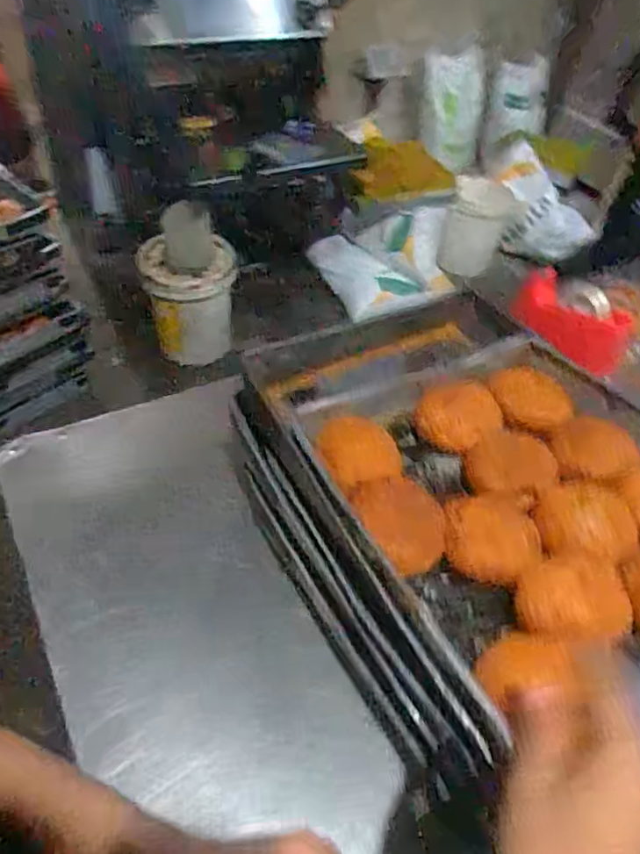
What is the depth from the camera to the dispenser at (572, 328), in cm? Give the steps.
Opposite edges: (517, 292), (626, 352)
Real span parallel to the image plane ≈ 20.7 cm
Span in pixels = √((626 - 517)² + (352 - 292)²) = 124 px
Focal length ≈ 610 px
Distance from the camera = focal length · real span / span in pixels = 610 · 20.7 / 124 = 101.8 cm
